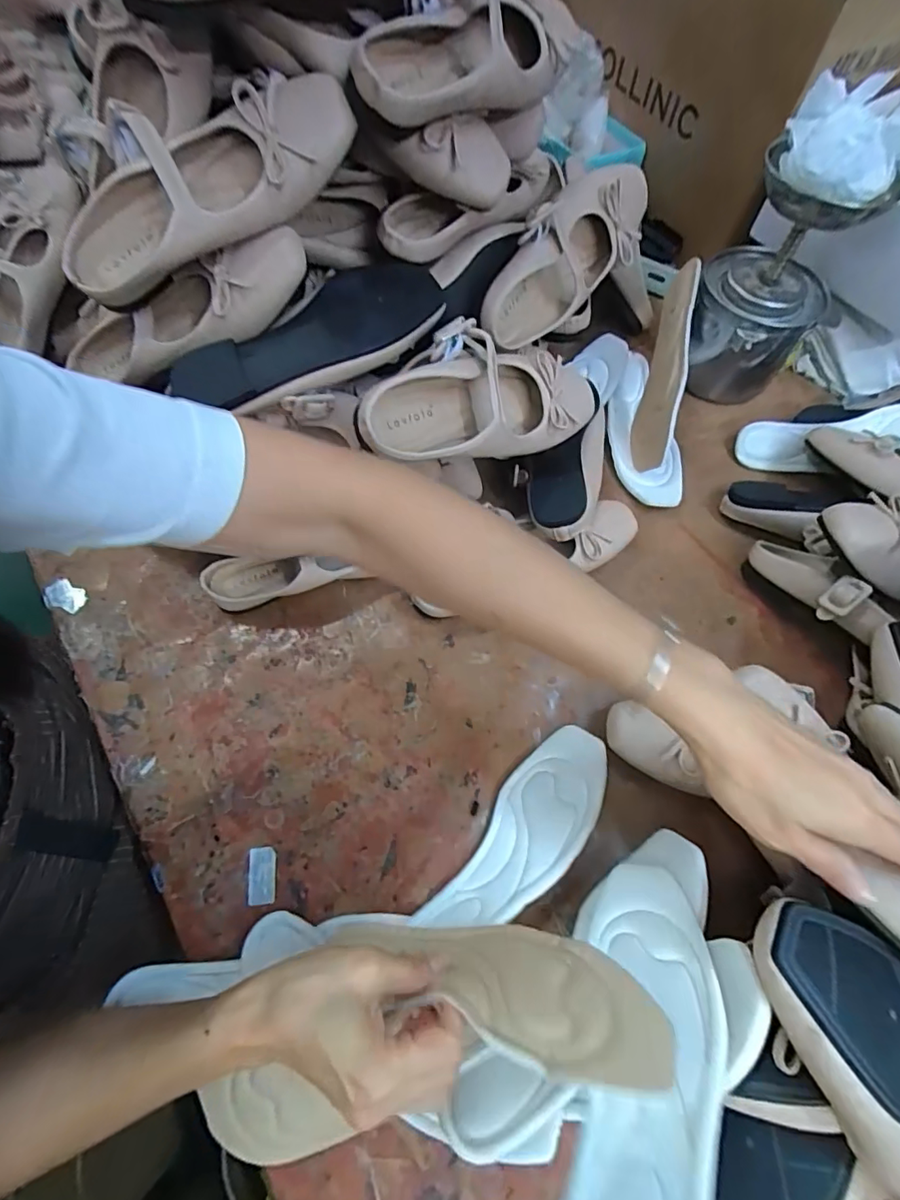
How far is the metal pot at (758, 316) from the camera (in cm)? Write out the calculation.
Edges: (741, 246), (741, 403)
Physical span ≈ 18.4 cm
Span in pixels = 403 - 246 = 157 px
Focal length ≈ 490 px
Depth = focal length × physical span / span in pixels = 490 × 18.4 / 157 = 57.4 cm
